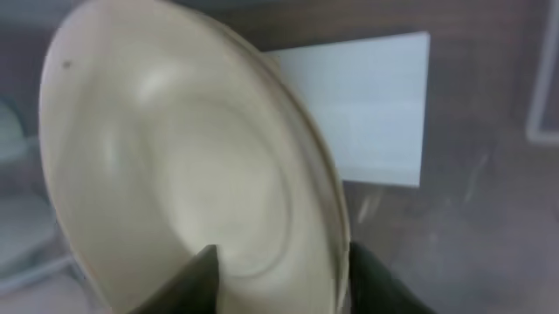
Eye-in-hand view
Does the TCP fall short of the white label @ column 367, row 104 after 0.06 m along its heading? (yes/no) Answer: yes
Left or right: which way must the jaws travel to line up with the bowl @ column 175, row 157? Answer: left
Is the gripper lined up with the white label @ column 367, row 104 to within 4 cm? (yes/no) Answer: no
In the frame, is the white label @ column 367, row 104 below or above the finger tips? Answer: above
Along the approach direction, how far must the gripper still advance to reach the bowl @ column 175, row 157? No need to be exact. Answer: around 0.09 m
